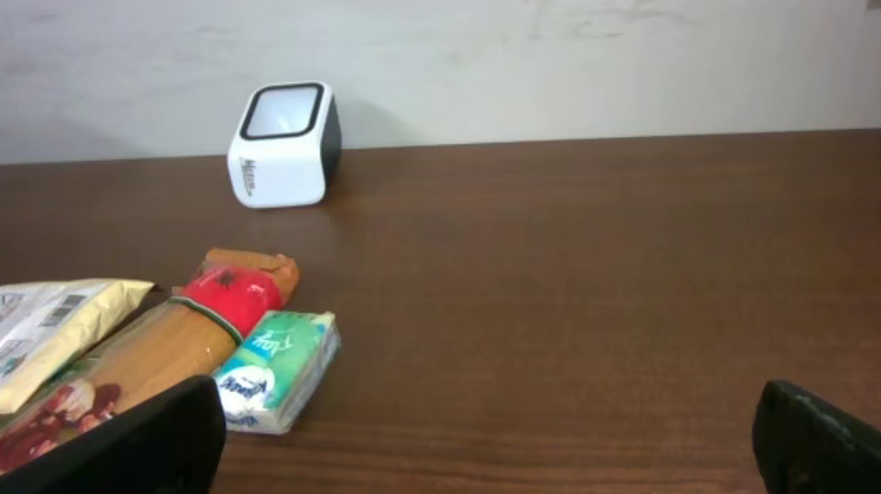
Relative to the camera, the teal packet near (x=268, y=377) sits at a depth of 0.299 m.
